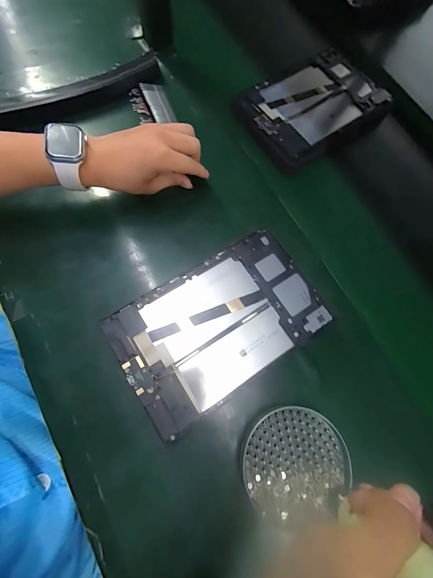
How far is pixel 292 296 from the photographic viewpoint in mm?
329

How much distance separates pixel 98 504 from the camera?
27.5 centimetres

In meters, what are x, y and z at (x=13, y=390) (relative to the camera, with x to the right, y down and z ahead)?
(-0.244, 0.122, 0.319)

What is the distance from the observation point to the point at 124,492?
0.927ft

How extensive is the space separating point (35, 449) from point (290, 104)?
60.1 centimetres

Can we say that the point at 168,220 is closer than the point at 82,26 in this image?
Yes

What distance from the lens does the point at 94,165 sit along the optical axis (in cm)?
30.2

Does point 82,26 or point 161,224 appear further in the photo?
point 82,26

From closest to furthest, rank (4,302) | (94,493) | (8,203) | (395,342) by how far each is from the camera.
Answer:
(94,493)
(4,302)
(8,203)
(395,342)

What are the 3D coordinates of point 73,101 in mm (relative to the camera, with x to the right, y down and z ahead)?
(-214, -280, 396)

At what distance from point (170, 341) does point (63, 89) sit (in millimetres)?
412

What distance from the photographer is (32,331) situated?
12.36 inches

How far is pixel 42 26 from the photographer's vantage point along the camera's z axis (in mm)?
450

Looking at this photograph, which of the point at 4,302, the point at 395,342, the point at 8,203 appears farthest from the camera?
the point at 395,342

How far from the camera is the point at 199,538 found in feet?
0.888

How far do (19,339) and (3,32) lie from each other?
52.6 centimetres

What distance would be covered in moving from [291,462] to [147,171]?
0.365 m

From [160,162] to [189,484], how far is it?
0.359 m

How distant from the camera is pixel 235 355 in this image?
0.997 feet

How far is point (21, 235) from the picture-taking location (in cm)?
36.0

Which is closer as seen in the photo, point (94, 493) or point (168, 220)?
point (94, 493)

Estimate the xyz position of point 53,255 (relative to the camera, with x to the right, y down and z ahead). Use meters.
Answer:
(-0.214, -0.043, 0.349)

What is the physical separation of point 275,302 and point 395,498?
200 mm
